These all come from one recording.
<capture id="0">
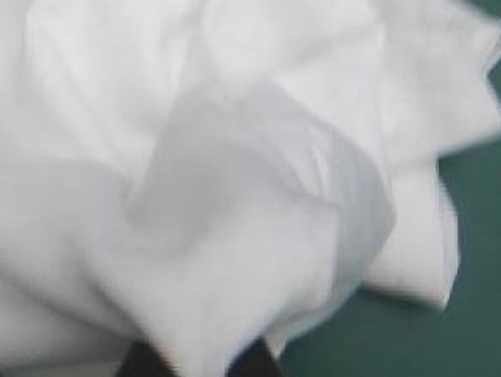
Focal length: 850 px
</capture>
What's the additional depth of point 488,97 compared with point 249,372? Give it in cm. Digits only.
17.9
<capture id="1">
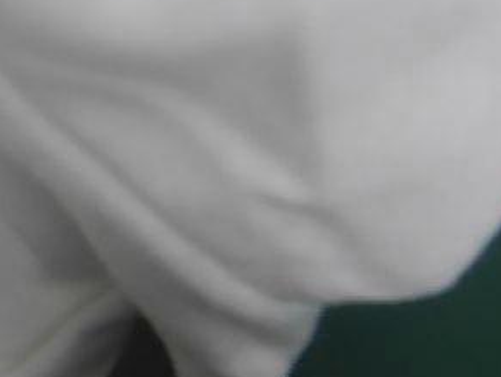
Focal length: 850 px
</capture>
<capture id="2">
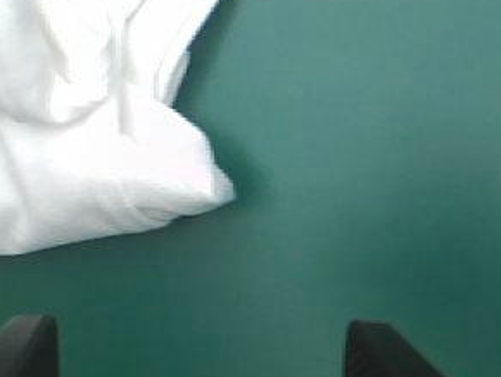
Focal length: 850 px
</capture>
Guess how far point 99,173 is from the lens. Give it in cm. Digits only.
25.2
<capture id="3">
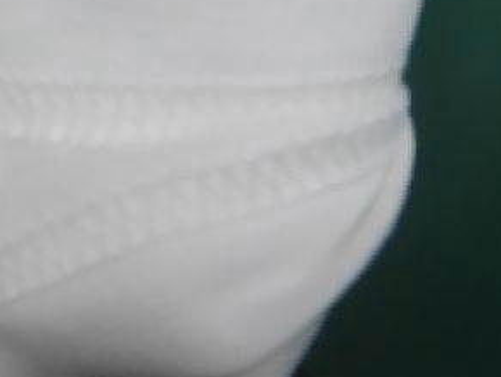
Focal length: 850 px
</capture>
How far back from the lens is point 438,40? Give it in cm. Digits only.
11.1
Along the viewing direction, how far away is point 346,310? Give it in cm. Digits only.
12.3
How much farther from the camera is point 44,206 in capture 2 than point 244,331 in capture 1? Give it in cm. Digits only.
14.7
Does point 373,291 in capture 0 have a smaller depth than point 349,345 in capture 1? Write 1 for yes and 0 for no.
0
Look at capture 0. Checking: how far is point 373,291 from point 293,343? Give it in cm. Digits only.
3.1
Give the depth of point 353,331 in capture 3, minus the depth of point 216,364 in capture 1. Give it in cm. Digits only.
2.2
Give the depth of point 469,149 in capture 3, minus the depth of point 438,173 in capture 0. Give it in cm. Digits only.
-18.0
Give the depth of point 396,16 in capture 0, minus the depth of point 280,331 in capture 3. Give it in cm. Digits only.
18.2
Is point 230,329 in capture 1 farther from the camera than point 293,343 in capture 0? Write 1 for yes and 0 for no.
0
